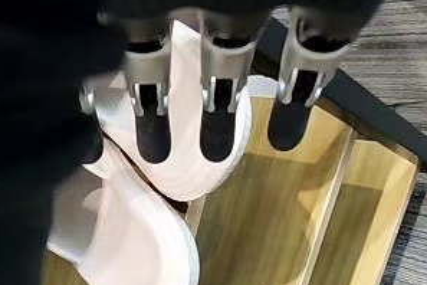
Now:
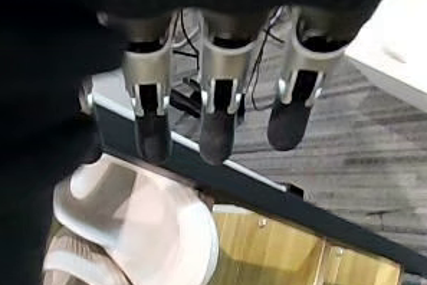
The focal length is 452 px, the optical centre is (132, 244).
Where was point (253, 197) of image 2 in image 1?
hidden
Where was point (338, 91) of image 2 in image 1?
out of view
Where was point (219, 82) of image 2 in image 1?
on the gripper
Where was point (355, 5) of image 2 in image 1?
on the gripper
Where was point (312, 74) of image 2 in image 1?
on the gripper
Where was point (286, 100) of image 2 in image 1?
on the gripper
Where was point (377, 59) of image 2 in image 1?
out of view
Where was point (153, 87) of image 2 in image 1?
on the gripper
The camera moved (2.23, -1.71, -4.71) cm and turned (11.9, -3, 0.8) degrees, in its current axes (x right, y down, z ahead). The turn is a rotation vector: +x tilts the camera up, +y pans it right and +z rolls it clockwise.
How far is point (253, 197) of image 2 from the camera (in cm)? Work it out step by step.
Same point in image 1: hidden, so can't triangulate
Depth by eye ≈ 34.9 cm
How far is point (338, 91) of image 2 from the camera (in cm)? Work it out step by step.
Same point in image 1: out of view, so can't triangulate
Depth by eye ≈ 78.2 cm
